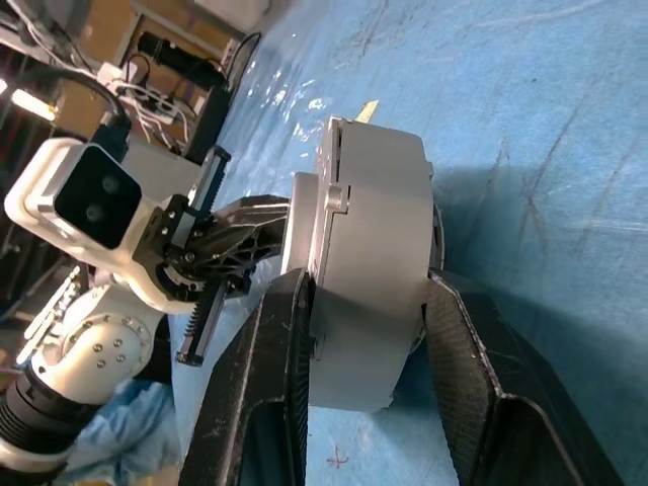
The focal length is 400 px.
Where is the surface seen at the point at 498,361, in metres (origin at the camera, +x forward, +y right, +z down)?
(0.063, 0.028, 0.019)

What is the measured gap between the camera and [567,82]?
12.9cm

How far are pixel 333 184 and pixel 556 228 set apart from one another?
0.066 metres

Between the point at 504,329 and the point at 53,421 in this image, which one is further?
the point at 53,421

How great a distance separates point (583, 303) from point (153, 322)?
263 mm

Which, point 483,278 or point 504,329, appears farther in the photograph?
point 483,278

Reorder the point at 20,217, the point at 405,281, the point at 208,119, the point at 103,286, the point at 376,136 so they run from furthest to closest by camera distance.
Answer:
the point at 208,119 > the point at 103,286 > the point at 20,217 > the point at 376,136 > the point at 405,281

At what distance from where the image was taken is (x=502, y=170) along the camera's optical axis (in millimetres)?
137

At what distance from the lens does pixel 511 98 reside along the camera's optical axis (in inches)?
5.80

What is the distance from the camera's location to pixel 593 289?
0.097m

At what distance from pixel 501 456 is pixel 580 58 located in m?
0.127

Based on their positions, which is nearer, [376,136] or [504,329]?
[504,329]

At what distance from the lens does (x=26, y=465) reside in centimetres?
27.3

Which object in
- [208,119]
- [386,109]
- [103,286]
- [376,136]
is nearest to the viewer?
[376,136]

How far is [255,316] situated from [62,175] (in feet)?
0.488

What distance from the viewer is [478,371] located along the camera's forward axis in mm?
64

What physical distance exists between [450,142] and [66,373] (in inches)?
10.76

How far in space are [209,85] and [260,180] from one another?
775 mm

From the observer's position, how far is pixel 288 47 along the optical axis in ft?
1.832

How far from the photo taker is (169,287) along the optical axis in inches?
8.44

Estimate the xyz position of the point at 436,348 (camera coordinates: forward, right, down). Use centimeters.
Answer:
(8.6, 2.5, 2.3)

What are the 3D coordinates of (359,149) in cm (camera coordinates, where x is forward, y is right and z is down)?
(10.9, 1.1, -2.6)

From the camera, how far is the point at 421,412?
4.91 inches
